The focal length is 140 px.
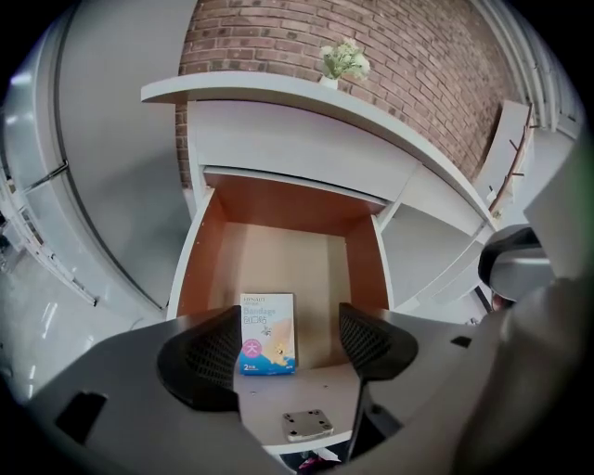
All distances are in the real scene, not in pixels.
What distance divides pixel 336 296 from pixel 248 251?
0.202 metres

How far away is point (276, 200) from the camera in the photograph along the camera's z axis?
226mm

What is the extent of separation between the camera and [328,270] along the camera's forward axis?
293 mm

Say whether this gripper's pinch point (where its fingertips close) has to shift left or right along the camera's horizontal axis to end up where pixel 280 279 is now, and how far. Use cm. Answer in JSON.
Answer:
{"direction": "left", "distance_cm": 3.5}

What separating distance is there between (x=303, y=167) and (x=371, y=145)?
9.1 cm

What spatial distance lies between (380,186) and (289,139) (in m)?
0.147

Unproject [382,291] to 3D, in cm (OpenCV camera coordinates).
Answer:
(14.0, 8.6, 19.5)

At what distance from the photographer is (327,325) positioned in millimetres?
245

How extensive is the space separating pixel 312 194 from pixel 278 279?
0.167 meters

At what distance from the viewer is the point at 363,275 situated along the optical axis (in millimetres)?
248

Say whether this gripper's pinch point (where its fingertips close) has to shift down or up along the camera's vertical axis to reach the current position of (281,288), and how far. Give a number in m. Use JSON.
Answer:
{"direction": "down", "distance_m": 0.041}

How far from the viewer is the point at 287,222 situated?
285 millimetres

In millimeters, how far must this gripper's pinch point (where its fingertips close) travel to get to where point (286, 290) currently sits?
155

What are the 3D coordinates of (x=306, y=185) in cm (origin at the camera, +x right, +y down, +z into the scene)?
(1.6, -7.5, 18.9)

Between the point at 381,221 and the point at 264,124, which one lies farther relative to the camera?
the point at 381,221

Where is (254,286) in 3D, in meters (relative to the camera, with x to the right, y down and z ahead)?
(-0.074, 0.089, 0.246)

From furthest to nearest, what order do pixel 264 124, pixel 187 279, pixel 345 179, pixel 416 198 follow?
pixel 416 198
pixel 345 179
pixel 187 279
pixel 264 124

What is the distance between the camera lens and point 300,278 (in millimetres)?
272

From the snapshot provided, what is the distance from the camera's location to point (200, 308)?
0.182 m

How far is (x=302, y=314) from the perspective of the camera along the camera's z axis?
9.59 inches

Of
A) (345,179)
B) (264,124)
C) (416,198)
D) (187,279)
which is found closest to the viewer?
(264,124)

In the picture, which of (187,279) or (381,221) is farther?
(381,221)

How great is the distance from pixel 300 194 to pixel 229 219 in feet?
0.524

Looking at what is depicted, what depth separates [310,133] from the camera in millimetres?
134

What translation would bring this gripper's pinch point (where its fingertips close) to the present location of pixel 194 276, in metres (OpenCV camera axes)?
(-0.145, -0.002, 0.055)

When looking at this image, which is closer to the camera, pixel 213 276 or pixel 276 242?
pixel 213 276

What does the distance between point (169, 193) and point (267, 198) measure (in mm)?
629
